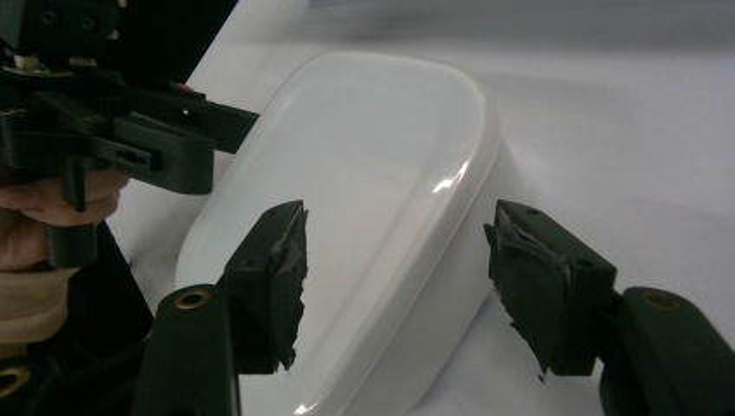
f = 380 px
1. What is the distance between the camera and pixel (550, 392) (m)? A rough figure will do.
That's 0.12 m.
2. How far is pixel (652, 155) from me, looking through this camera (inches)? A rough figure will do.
About 5 in.
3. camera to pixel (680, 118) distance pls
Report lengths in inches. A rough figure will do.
The depth is 5 in.
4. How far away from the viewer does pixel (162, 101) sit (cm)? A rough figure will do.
Around 20 cm.
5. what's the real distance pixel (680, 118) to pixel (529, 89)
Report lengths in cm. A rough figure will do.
Approximately 6 cm.
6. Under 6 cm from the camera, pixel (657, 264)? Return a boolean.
False
